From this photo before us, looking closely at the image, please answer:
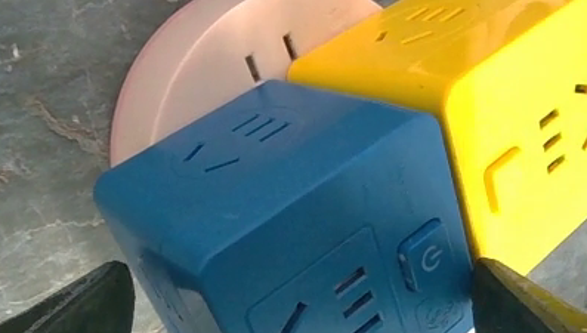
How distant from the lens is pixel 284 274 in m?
0.117

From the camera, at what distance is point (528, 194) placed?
0.491ft

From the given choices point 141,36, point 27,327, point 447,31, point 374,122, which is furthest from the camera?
point 141,36

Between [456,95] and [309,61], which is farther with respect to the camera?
[309,61]

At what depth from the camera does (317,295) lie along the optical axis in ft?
0.400

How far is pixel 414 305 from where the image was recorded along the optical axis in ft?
0.449

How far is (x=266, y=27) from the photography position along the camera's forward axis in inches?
6.70

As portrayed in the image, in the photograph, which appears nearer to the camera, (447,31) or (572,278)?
(447,31)

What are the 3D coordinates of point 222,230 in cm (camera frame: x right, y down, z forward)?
(-1.3, 1.1, 11.4)

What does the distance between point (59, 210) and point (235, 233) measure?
0.283 feet

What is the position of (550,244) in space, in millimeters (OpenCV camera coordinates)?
(66, 20, 161)

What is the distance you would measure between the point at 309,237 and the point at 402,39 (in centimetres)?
6.6

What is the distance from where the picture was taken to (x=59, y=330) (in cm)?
10.4

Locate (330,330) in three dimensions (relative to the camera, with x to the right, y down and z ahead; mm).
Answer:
(7, 33, 125)

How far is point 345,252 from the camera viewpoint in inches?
4.85

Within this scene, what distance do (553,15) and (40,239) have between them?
0.143 m

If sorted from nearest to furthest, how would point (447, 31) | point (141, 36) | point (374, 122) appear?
point (374, 122), point (447, 31), point (141, 36)

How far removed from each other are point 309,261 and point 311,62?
64 mm

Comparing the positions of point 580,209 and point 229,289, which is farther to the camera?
point 580,209

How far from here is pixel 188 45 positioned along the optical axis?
0.163m

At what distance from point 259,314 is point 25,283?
0.302 ft

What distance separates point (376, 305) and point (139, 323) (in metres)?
0.097

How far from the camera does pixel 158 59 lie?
0.170 meters
